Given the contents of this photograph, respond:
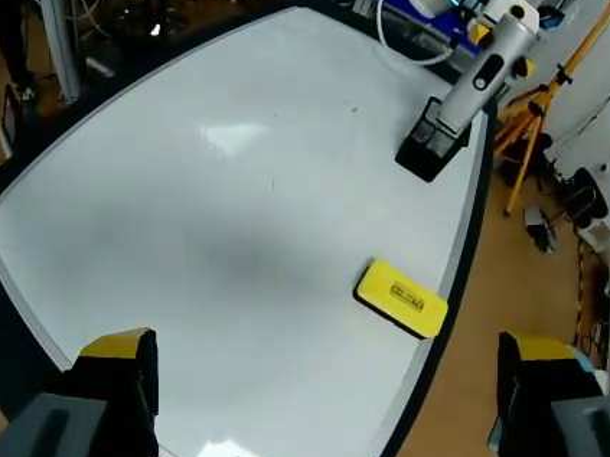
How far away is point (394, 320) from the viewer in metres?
0.334

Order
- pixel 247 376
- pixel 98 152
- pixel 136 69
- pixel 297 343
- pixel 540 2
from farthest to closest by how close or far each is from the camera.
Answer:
pixel 540 2
pixel 136 69
pixel 98 152
pixel 297 343
pixel 247 376

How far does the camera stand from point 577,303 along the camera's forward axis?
4.668 ft

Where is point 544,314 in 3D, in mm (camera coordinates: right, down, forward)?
(1383, 548, 1326)

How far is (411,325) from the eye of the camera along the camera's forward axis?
12.17 inches

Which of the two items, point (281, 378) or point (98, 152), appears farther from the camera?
point (98, 152)

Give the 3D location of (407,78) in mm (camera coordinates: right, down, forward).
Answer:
(228, -336, 597)

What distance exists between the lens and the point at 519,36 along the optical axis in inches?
9.14

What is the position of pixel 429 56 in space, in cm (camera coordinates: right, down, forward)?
(33.7, -46.9, 68.9)

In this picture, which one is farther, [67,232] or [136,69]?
[136,69]

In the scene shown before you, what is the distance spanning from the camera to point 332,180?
0.410 m

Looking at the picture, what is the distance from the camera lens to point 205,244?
330mm

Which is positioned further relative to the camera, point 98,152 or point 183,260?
point 98,152

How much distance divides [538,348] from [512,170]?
2192 mm

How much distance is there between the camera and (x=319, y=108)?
47.5cm

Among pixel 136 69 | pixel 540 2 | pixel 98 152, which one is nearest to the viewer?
pixel 98 152

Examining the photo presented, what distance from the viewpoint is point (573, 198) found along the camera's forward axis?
3.994ft

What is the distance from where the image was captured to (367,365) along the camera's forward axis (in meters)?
0.303

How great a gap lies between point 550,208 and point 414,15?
1.751 metres

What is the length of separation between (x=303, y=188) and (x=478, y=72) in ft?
0.897

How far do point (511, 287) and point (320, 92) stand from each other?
1.517 metres

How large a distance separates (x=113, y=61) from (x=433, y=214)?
1.435m

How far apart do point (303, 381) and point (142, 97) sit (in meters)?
0.464
